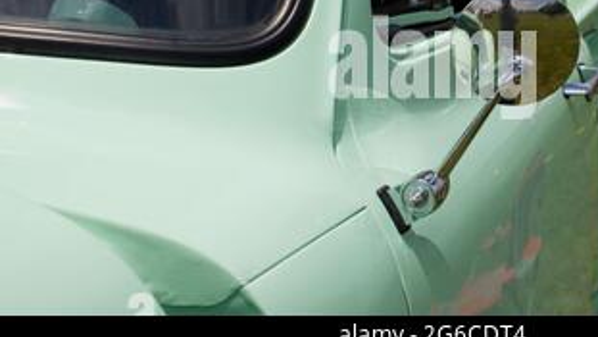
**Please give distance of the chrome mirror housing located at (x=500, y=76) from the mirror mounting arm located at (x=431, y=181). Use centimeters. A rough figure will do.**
That's roughly 18 centimeters.

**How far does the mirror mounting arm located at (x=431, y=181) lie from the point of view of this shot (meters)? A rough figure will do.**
About 1.49 meters.

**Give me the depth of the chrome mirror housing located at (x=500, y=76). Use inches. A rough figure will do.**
It's roughly 64 inches from the lens.

